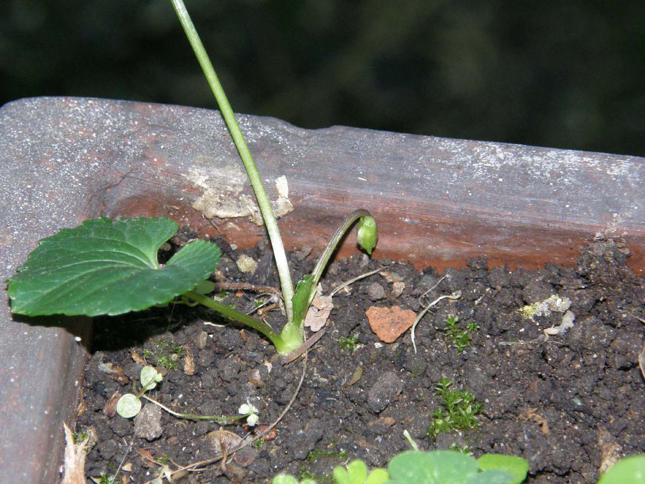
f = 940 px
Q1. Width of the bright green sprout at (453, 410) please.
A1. 0.4 in

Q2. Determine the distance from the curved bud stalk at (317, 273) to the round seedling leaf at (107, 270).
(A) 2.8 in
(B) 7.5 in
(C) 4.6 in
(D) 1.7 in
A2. (D)

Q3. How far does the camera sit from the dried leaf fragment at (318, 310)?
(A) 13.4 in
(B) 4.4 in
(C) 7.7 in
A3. (C)

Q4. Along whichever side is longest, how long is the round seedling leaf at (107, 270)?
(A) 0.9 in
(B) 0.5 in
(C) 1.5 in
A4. (C)

